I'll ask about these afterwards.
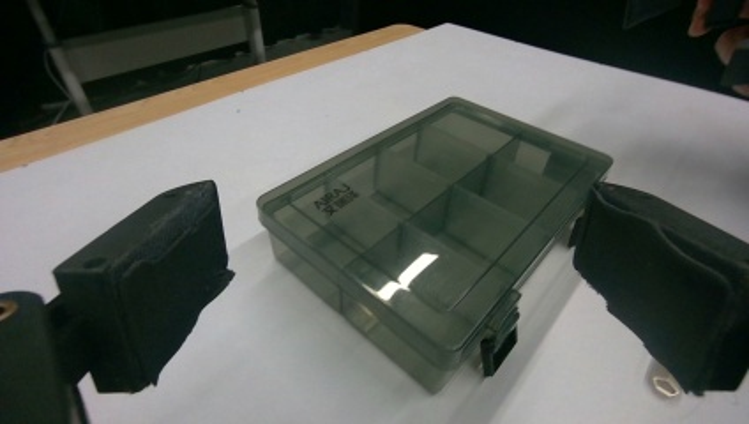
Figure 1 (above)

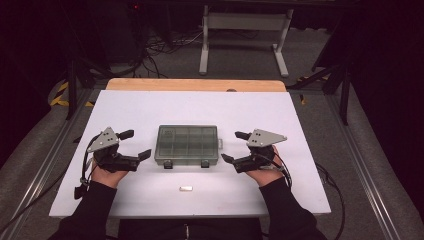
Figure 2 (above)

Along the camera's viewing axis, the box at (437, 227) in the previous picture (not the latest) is 249 millimeters out.
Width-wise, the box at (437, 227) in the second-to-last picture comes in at 138 millimeters.
